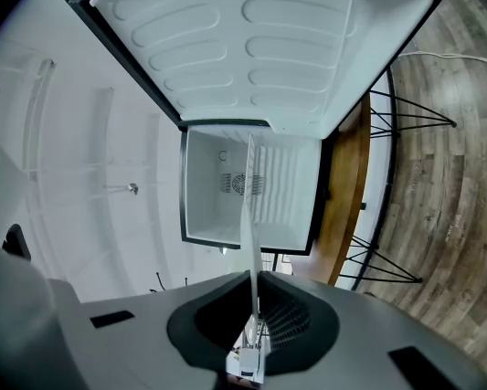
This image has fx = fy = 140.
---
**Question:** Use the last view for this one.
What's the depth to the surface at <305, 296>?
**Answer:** About 0.2 ft.

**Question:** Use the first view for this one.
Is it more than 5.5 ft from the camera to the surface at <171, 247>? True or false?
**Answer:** True.

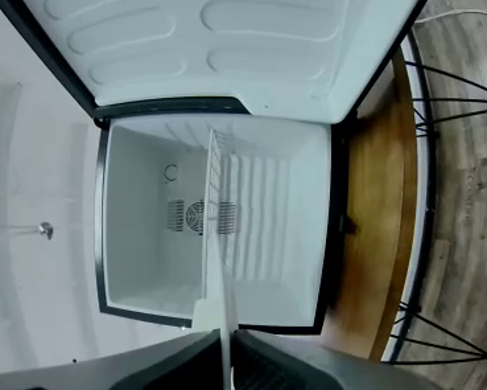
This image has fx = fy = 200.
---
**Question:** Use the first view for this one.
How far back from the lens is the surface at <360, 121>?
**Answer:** About 0.9 ft.

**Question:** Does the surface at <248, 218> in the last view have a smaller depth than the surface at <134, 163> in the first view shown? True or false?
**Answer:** True.

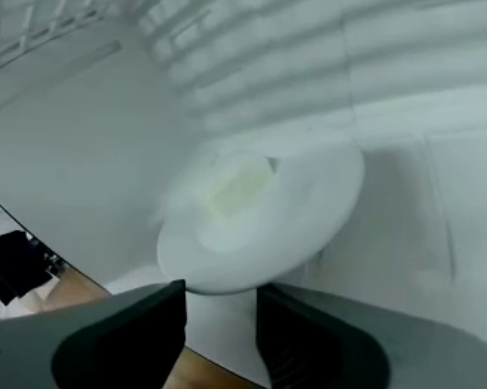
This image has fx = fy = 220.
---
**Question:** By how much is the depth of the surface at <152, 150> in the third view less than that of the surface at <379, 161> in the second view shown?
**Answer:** 0.3 ft.

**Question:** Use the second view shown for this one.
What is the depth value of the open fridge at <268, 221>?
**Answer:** About 1.9 ft.

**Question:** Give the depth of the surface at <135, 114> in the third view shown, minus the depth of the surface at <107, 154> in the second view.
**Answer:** -0.6 ft.

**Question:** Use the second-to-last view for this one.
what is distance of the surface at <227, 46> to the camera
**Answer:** About 0.9 ft.

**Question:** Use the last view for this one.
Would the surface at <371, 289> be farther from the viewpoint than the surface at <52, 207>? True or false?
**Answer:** False.

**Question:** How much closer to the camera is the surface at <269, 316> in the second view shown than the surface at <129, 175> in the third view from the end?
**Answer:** 5.4 ft.

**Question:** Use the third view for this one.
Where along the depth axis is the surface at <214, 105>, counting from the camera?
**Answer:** About 0.8 ft.

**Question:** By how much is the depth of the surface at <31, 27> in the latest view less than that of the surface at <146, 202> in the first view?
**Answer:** 6.8 ft.

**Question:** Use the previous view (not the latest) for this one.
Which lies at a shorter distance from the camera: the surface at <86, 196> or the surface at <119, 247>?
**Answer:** The surface at <119, 247>.

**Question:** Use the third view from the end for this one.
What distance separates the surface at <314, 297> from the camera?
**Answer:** About 0.2 ft.

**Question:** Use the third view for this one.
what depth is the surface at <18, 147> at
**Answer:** About 0.4 ft.

